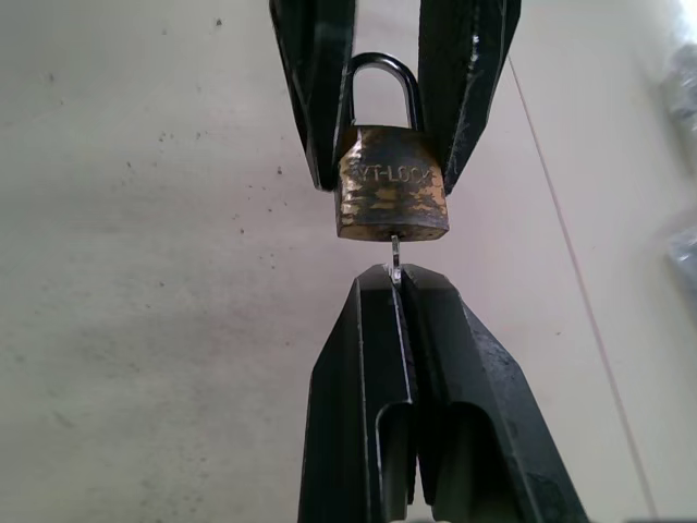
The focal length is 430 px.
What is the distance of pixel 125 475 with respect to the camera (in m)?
0.117

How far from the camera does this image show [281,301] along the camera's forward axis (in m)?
0.152

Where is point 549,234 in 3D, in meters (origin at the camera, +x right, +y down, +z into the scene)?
(0.113, -0.014, 0.234)

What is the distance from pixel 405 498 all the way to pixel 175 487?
3.48 inches

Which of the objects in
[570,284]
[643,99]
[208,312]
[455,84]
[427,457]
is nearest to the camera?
[427,457]

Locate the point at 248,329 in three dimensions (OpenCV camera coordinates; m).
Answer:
(-0.032, 0.023, 0.144)

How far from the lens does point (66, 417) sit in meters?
0.114

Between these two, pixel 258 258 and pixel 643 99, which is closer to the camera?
pixel 258 258

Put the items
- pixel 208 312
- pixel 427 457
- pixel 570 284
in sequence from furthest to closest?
pixel 570 284
pixel 208 312
pixel 427 457

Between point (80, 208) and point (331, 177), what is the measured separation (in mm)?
89

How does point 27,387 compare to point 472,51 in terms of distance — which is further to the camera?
point 27,387

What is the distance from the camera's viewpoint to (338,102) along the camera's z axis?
0.084 meters

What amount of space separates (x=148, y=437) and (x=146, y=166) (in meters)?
0.088

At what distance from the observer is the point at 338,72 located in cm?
8.0

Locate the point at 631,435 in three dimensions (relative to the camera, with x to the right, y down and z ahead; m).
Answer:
(0.149, 0.090, 0.220)

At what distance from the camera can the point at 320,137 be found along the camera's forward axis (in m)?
0.088

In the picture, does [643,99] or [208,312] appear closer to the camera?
[208,312]

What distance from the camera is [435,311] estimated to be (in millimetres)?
70

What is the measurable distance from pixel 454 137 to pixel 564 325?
0.551 ft

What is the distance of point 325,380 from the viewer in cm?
6.7

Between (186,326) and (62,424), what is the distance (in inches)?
1.62

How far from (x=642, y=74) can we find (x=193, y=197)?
1.266ft

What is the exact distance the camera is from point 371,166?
0.292 ft
